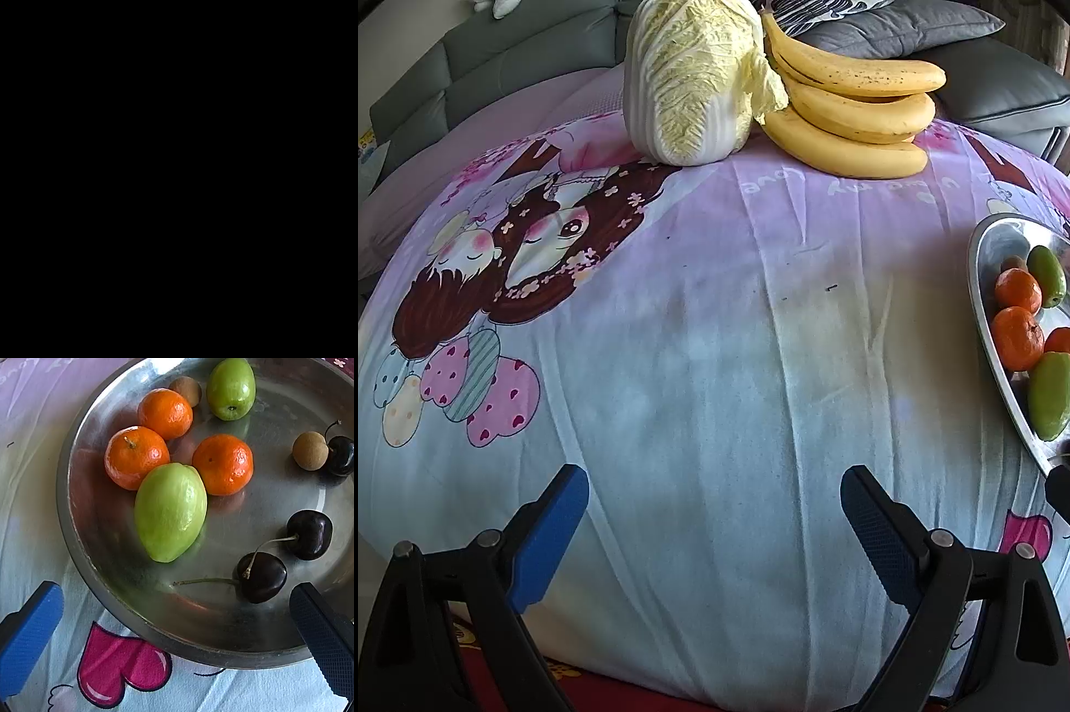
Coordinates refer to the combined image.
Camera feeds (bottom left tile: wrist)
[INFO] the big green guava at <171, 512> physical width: 1.5 inches
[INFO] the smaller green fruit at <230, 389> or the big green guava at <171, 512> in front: The big green guava
